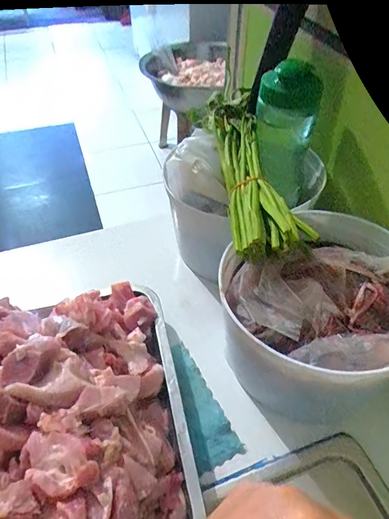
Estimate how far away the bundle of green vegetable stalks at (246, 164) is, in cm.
46.3
